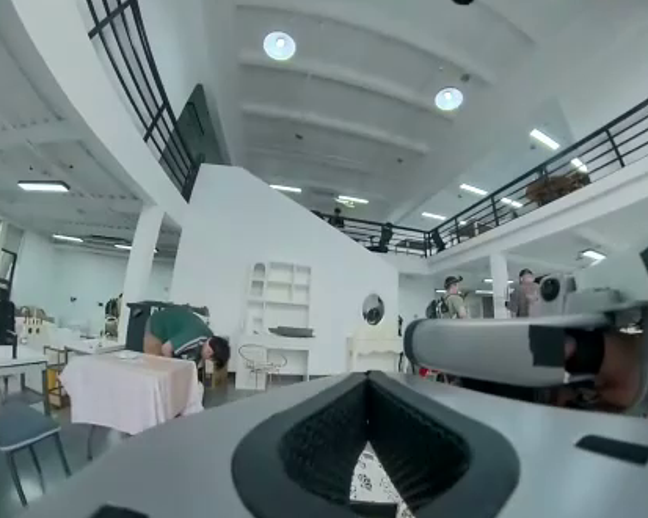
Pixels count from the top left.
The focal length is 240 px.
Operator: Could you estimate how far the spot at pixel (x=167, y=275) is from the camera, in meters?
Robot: 5.053 meters
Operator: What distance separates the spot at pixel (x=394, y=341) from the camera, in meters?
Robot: 3.628 meters
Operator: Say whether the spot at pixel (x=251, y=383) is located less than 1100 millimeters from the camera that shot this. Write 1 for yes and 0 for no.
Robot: 0
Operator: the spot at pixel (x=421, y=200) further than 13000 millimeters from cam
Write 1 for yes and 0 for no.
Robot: 0
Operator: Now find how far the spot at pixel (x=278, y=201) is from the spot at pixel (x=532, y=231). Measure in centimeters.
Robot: 448.1 centimeters
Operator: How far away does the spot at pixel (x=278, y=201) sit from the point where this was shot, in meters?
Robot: 4.115 meters
